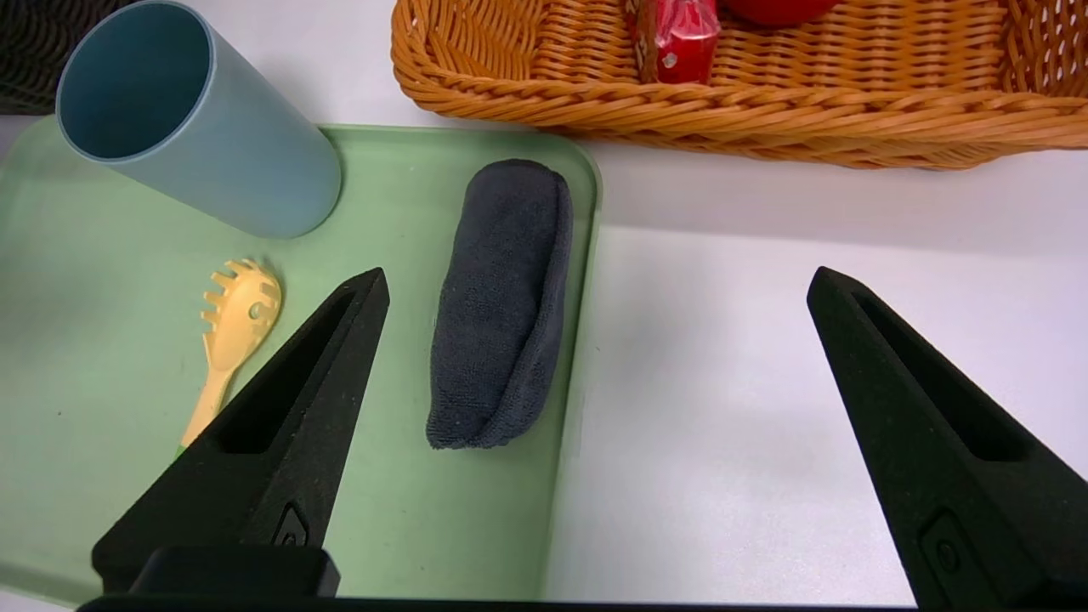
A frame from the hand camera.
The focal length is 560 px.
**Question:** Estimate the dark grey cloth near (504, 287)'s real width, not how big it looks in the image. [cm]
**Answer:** approx. 5.3 cm

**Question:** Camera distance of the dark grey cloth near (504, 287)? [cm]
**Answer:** approx. 22.7 cm

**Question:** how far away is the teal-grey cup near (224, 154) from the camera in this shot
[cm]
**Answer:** approx. 22.3 cm

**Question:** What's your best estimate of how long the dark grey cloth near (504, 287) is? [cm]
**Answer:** approx. 12.4 cm

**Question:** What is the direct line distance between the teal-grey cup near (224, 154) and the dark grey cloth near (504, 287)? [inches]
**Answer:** approx. 5.0 in

